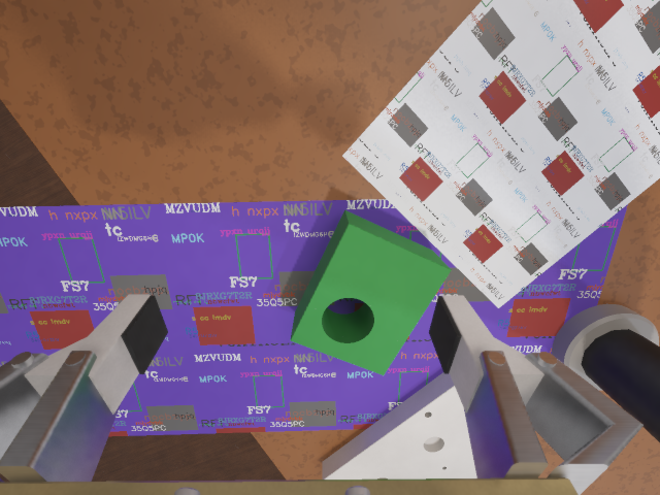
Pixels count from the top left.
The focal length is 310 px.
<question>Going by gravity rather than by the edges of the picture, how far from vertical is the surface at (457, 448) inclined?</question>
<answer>About 90 degrees</answer>
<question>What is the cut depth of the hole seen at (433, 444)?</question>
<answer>About 8 mm</answer>
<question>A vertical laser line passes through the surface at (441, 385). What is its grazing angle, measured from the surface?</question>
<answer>About 0 degrees</answer>
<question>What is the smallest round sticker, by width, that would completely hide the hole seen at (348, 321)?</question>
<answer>About 43 mm</answer>
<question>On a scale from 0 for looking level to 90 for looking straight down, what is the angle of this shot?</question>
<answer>About 71 degrees</answer>
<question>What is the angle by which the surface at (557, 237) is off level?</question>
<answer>About 0 degrees</answer>
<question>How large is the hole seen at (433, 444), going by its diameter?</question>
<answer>About 23 mm</answer>
